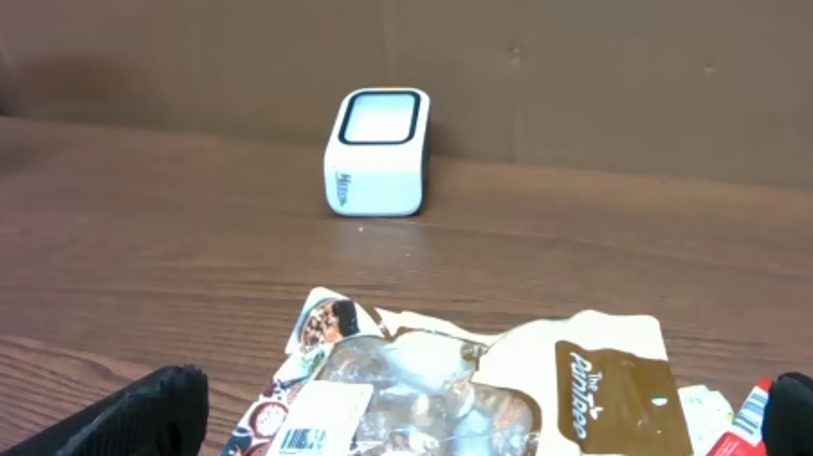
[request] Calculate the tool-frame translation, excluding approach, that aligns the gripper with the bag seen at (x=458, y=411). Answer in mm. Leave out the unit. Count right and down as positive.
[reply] -16, 161
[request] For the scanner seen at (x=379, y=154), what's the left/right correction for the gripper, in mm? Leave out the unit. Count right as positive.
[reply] -99
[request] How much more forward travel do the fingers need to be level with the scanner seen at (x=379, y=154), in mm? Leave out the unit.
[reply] 417
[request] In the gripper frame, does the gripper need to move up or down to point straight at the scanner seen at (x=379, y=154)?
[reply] down
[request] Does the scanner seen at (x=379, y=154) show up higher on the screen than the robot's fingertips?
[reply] yes
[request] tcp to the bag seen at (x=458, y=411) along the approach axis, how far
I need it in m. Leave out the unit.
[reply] 0.15
